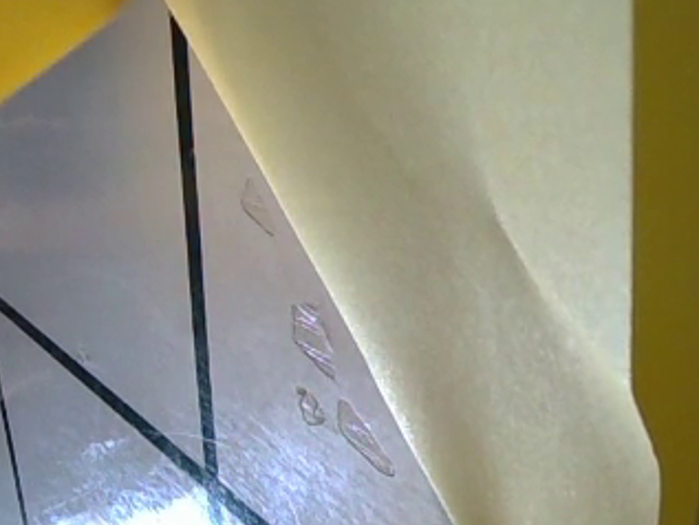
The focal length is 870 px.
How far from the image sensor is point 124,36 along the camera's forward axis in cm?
12.7

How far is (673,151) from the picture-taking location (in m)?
0.058

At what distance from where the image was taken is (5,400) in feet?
0.728

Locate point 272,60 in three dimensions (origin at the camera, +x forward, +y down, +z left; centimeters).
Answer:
(9.4, -2.1, 0.8)

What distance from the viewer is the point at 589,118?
0.062 m

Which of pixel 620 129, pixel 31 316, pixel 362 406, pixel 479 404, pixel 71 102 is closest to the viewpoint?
pixel 620 129

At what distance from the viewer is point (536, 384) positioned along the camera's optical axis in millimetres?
74

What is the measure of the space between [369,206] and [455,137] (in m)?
0.016

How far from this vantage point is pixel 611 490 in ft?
0.232

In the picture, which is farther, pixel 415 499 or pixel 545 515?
pixel 415 499

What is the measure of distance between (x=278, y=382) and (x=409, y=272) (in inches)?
1.49

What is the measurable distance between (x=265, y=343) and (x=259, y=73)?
3.6 centimetres

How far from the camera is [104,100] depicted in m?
0.137

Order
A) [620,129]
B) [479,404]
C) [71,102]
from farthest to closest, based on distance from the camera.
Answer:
1. [71,102]
2. [479,404]
3. [620,129]

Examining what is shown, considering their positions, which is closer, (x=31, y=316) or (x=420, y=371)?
(x=420, y=371)

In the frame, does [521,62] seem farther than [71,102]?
No

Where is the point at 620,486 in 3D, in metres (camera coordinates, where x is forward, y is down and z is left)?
(0.070, 0.019, -0.023)

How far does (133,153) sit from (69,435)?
0.081 metres

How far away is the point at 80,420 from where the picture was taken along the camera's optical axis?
18.3 centimetres

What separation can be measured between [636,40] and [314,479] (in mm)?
76

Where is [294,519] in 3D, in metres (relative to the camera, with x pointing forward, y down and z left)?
(0.122, 0.036, 0.008)

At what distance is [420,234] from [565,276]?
0.70 inches

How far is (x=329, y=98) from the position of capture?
0.289 feet
